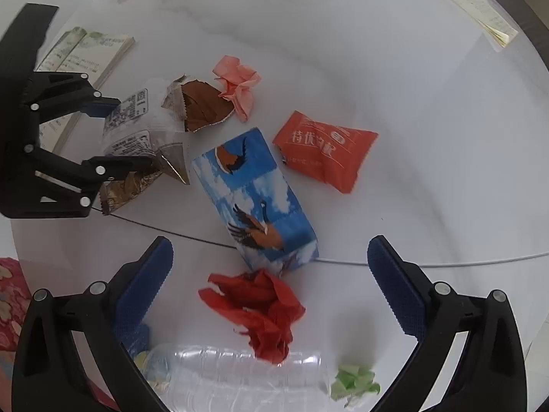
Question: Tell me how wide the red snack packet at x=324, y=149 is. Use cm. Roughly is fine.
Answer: Maybe 4 centimetres.

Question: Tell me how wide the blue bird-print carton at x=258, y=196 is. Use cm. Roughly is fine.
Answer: Maybe 5 centimetres.

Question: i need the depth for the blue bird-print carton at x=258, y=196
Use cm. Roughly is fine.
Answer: That's 15 centimetres.

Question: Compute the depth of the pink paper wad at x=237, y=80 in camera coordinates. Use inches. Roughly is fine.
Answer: 8 inches, roughly.

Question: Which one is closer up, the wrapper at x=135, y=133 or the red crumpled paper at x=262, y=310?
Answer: The nearer one is the red crumpled paper.

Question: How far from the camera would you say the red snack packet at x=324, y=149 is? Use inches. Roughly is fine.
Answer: Estimated at 6 inches.

